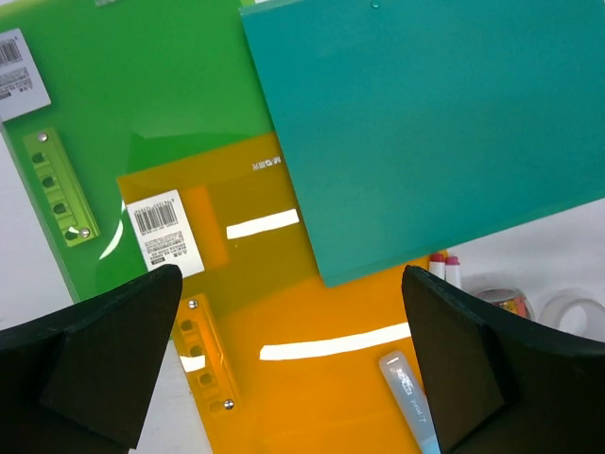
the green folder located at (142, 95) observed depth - 12.3 inches
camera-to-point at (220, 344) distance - 11.9 inches
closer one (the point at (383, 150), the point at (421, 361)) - The point at (421, 361)
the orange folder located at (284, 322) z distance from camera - 12.2 inches
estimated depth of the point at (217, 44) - 12.5 inches
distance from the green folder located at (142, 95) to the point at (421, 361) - 11.9 inches
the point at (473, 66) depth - 12.6 inches
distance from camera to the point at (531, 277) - 12.8 inches
